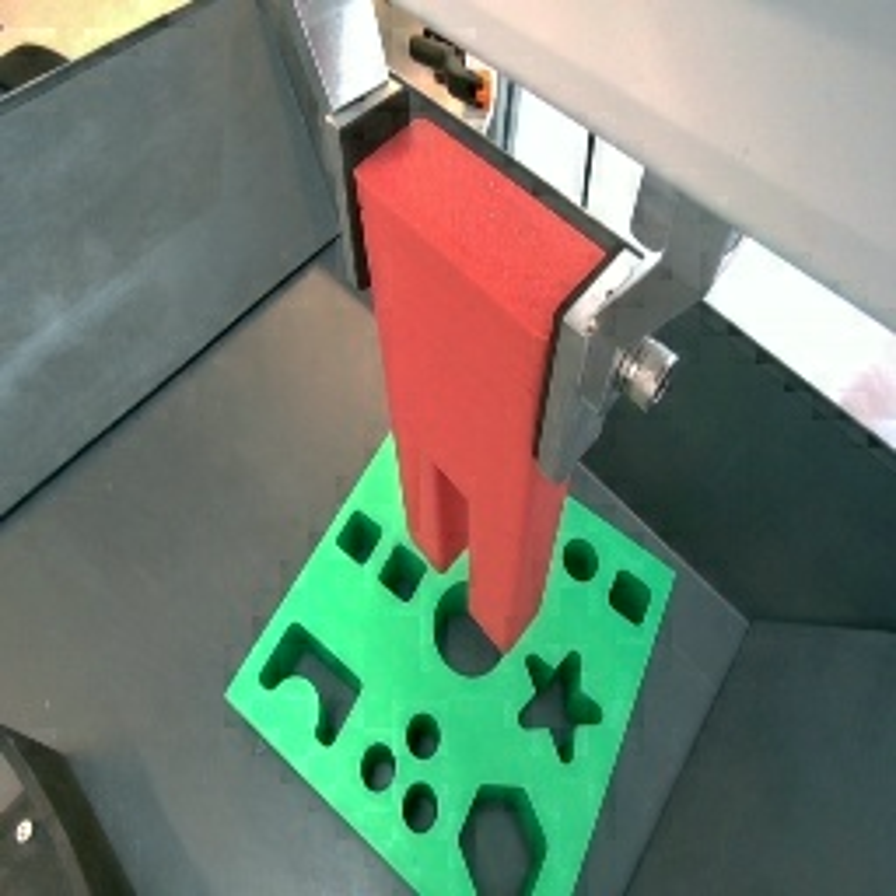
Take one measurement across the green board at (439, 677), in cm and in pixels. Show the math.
Physical span: about 24.2 cm
Edges: (270, 621), (622, 739)
Span in the image = sqrt((622 - 270)^2 + (739 - 621)^2) = 371 px
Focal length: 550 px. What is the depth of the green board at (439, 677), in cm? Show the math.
Depth = focal length * physical span / span in the image = 550 * 24.2 / 371 = 35.9 cm
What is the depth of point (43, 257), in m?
0.467
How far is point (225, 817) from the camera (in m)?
0.370
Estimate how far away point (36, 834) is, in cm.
35.6
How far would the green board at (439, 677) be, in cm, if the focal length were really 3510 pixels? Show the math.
Depth = focal length * physical span / span in the image = 3510 * 24.2 / 371 = 229.0 cm
